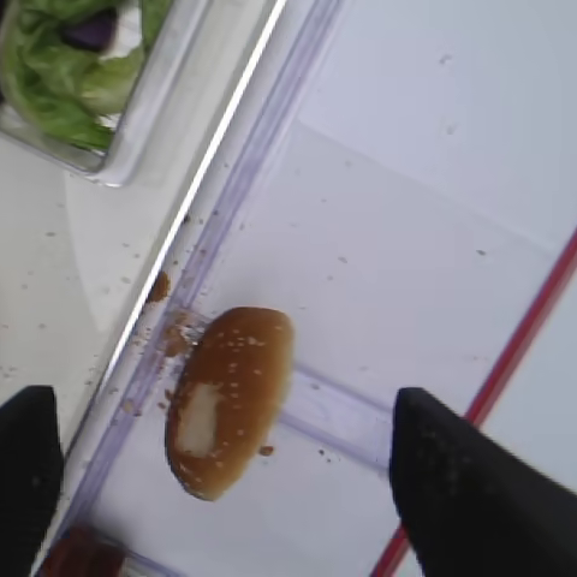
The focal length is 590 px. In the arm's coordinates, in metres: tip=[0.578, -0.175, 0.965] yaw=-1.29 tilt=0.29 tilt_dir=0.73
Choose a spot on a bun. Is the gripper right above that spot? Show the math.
Bun: at (232, 385)
Going straight down, the gripper lands at: (264, 307)
Error right in the image ≈ -0.011 m
Error up in the image ≈ -0.028 m
Image right, in the arm's axes = (cos(yaw), sin(yaw)) = (cos(-1.29), sin(-1.29)) = (0.277, -0.961)
Image up, in the arm's axes = (-sin(yaw), cos(yaw)) = (0.961, 0.277)
Move = error right * image right + error up * image up = -0.011 * (0.277, -0.961) + (-0.028) * (0.961, 0.277) = (-0.030, 0.003) m
Goal = tip + move = (0.578, -0.175) + (-0.030, 0.003) = (0.548, -0.172) m
Distance to move = sqrt((-0.030)^2 + 0.003^2) = 0.030 m
Lined up (within 0.02 m)? 0.030 >= 0.02, so no
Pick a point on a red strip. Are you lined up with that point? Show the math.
Red strip: at (555, 285)
Going straight down, the gripper lands at: (264, 307)
Error right in the image ≈ 0.144 m
Error up in the image ≈ 0.004 m
Image right, in the arm's axes = (cos(yaw), sin(yaw)) = (cos(-1.29), sin(-1.29)) = (0.277, -0.961)
Image up, in the arm's axes = (-sin(yaw), cos(yaw)) = (0.961, 0.277)
Move = error right * image right + error up * image up = 0.144 * (0.277, -0.961) + 0.004 * (0.961, 0.277) = (0.044, -0.137) m
Goal = tip + move = (0.578, -0.175) + (0.044, -0.137) = (0.622, -0.312) m
Distance to move = sqrt(0.044^2 + (-0.137)^2) = 0.144 m
Lined up (within 0.02 m)? 0.144 >= 0.02, so no
